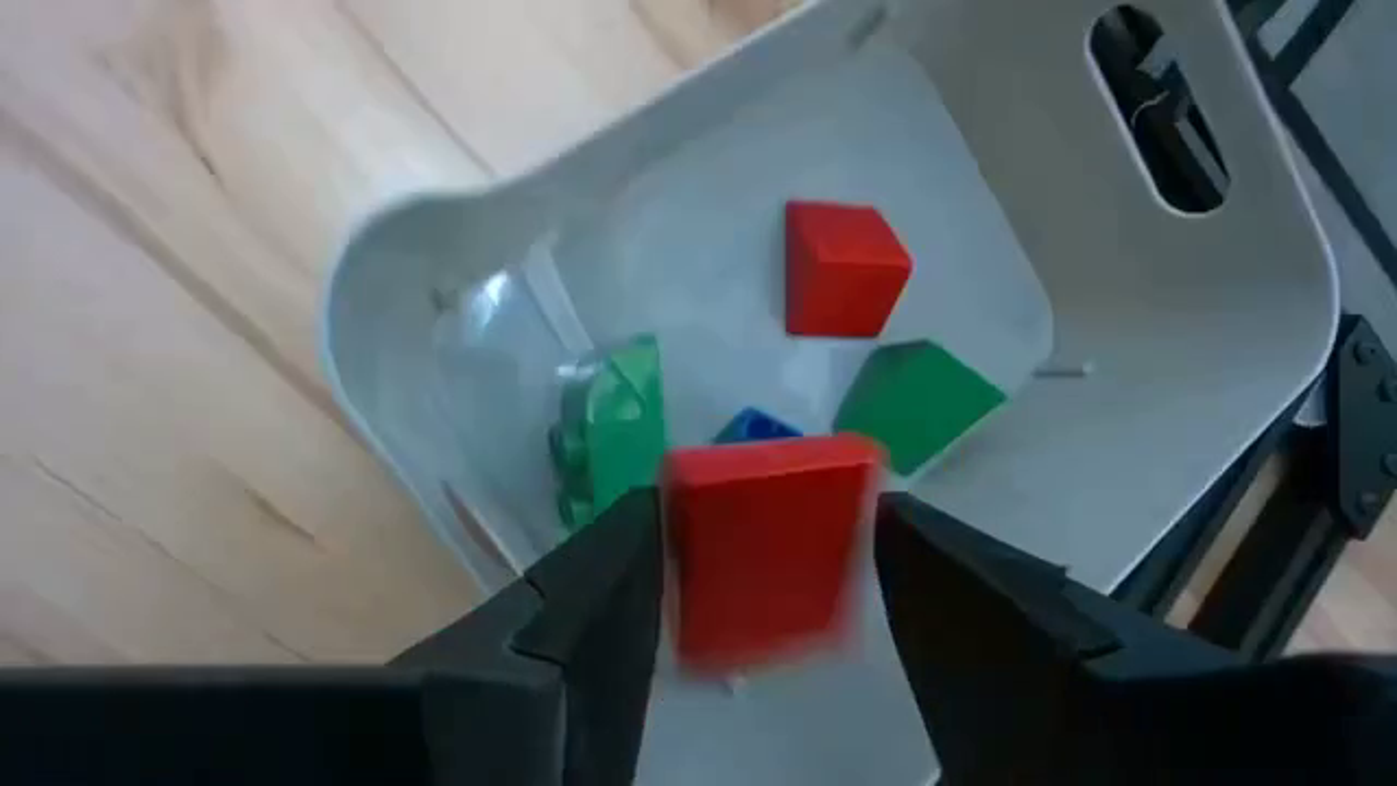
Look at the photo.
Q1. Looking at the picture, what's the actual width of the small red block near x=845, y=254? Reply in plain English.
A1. It measures about 0.035 metres.

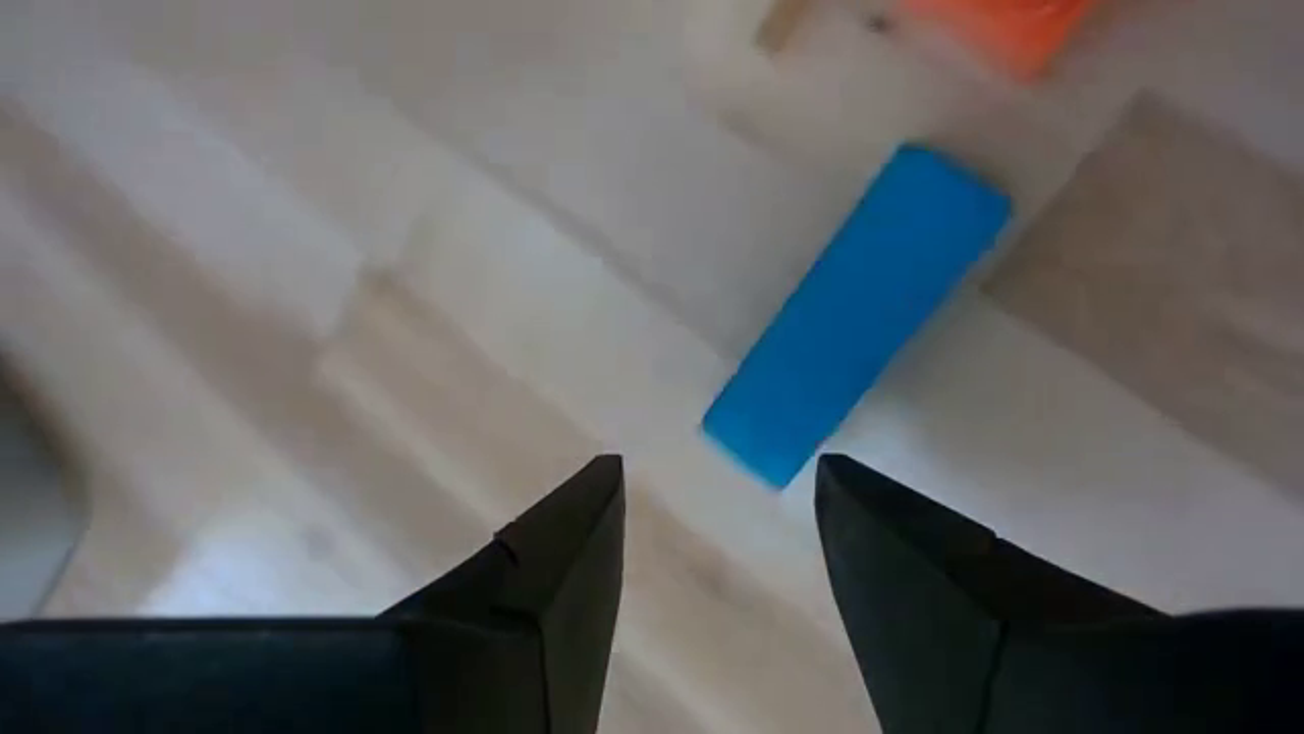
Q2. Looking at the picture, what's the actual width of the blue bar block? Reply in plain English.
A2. It measures about 0.023 metres.

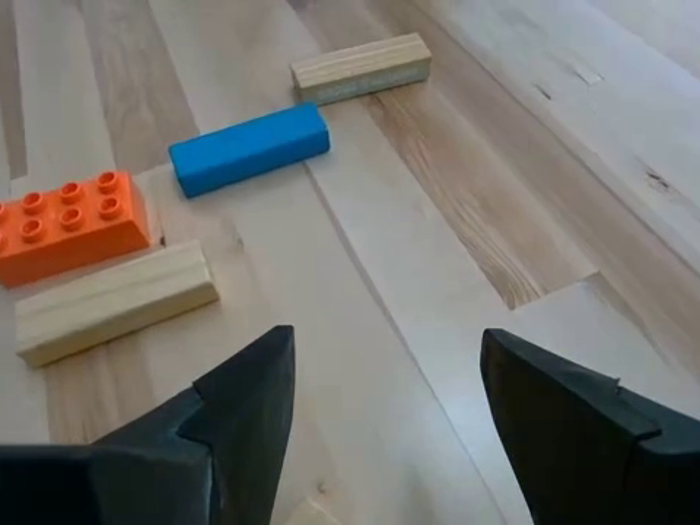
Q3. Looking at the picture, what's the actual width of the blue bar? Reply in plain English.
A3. It measures about 0.027 metres.

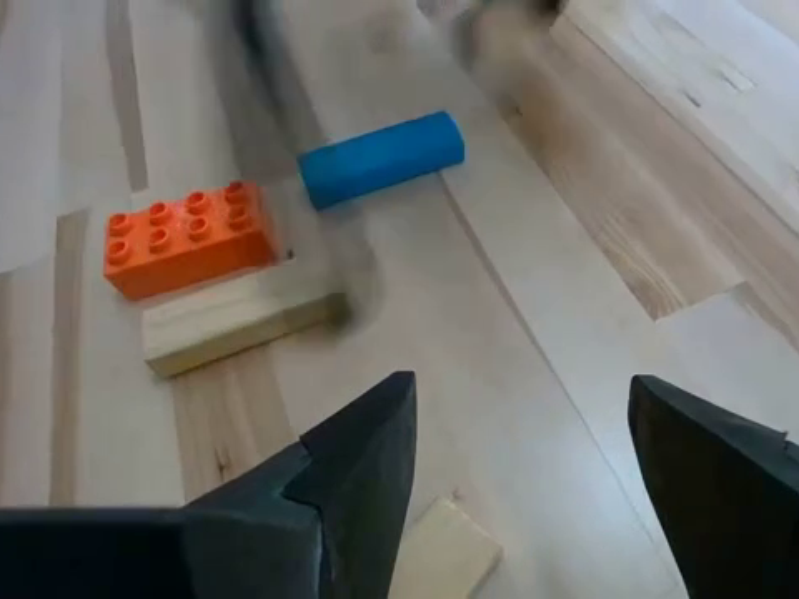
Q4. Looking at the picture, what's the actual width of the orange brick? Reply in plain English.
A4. It measures about 0.036 metres.

